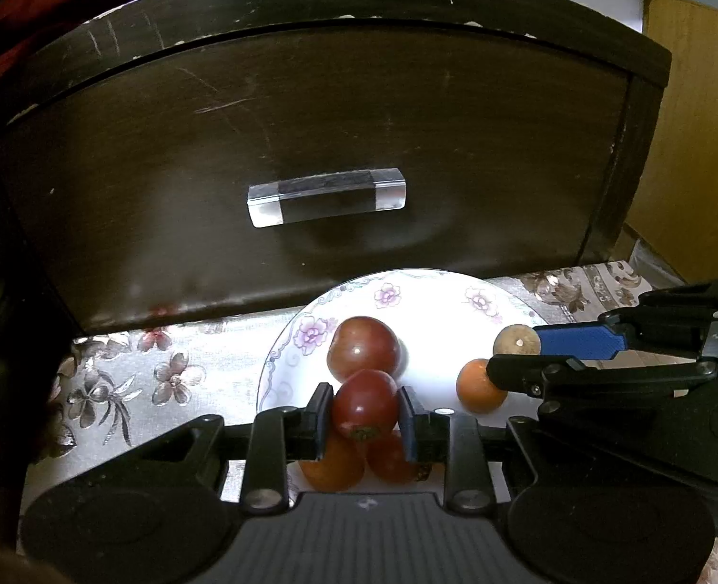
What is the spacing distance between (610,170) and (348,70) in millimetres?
216

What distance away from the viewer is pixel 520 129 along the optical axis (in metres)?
0.195

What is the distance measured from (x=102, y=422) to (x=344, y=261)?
0.212 metres

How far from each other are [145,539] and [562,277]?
1.041ft

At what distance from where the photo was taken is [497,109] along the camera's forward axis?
0.604ft

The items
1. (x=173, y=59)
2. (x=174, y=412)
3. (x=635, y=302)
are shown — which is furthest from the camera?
(x=635, y=302)

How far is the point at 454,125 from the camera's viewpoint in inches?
7.47

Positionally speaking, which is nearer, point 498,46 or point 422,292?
point 498,46

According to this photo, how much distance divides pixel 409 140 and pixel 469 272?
0.122 metres

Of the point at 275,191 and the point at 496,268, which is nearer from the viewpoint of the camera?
the point at 275,191

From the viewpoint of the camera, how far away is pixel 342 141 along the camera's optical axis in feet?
0.615

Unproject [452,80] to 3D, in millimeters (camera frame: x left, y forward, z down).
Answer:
(-52, 170, -120)

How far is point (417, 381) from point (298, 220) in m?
0.119

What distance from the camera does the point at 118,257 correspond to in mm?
204

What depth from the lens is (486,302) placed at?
22.8 cm

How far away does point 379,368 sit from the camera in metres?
0.188

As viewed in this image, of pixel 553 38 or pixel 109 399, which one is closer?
pixel 553 38

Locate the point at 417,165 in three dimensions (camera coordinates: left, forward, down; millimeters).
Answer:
(-35, 205, -77)

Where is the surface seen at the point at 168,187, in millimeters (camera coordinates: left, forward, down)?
(113, 182, -63)

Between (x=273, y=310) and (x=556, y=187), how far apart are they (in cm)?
23.4

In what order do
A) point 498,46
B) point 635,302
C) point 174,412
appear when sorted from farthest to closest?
1. point 635,302
2. point 174,412
3. point 498,46

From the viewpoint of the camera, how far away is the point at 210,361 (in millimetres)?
227

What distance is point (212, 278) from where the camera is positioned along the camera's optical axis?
233 mm
